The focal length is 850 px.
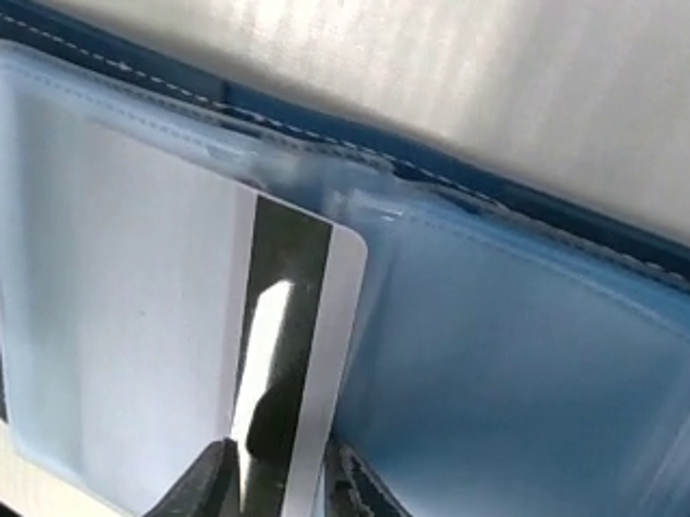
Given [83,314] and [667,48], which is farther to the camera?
[83,314]

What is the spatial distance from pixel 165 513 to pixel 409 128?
2.48 inches

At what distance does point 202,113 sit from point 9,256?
0.178 ft

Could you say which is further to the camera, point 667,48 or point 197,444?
point 197,444

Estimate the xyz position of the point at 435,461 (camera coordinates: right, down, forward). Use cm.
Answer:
(1.5, 3.3, 13.5)

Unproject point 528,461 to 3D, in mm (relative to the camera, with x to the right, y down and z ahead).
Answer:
(28, 31, 128)

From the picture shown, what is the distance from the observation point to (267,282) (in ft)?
0.447

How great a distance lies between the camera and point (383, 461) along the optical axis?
0.140 meters

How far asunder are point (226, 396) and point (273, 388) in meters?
0.011

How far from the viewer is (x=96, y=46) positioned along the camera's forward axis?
0.141m

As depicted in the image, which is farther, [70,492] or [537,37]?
[70,492]

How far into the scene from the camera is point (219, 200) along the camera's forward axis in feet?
0.441

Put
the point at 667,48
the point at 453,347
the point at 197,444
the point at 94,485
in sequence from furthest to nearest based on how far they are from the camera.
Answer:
the point at 94,485, the point at 197,444, the point at 453,347, the point at 667,48

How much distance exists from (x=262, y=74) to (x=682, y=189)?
62 mm

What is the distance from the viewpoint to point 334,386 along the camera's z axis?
138 millimetres

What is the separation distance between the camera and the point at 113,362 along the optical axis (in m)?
0.159

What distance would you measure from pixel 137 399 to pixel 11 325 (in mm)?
32

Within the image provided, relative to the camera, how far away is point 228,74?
0.134m

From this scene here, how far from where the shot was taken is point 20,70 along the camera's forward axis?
14.2 centimetres

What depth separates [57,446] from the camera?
177mm

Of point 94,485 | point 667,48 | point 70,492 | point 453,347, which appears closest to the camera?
point 667,48

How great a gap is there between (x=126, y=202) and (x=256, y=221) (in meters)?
0.025

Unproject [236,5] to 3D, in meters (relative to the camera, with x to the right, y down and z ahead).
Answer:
(-0.016, -0.037, 0.129)
